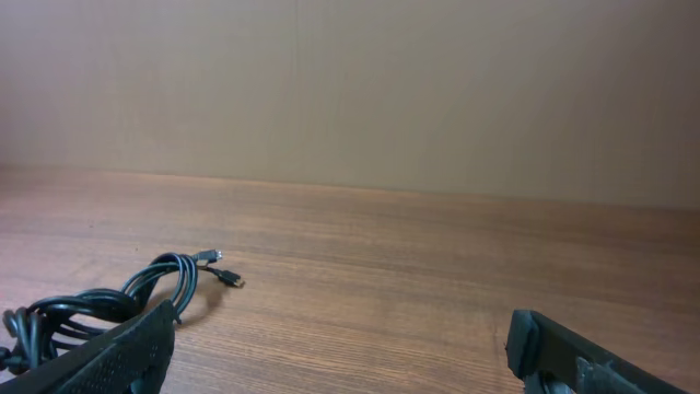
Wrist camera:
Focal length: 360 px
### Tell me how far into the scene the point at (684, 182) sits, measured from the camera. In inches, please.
about 20.8 in

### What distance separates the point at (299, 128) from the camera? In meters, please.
about 0.621 m

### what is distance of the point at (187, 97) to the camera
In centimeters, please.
about 64.0 cm

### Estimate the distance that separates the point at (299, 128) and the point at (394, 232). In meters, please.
about 0.257 m

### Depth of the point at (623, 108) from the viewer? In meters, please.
about 0.507 m

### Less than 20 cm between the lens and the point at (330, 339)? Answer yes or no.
no

